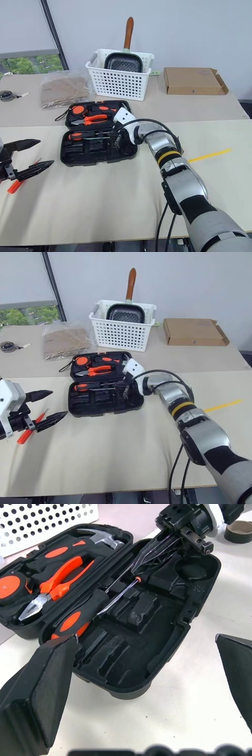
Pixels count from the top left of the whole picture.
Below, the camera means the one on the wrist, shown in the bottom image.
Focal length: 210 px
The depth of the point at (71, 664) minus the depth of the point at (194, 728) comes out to -11.2 cm.
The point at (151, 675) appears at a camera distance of 21.0 cm.
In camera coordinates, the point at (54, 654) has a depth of 7.6 cm.
